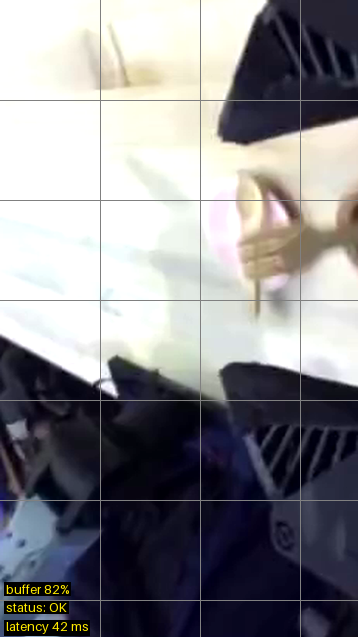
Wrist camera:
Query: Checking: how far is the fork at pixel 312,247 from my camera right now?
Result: 251 millimeters from the camera.
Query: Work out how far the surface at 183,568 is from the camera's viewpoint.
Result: Roughly 1366 millimeters from the viewpoint.
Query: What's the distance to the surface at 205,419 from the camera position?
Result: Roughly 543 millimeters.
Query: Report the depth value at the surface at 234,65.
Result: 328 millimeters from the camera.
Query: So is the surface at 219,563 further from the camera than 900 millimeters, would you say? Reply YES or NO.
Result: YES
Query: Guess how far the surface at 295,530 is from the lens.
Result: About 149 millimeters from the camera.
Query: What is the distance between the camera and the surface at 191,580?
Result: The depth is 1334 millimeters.
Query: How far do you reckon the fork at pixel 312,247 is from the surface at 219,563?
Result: My estimate is 1244 millimeters.
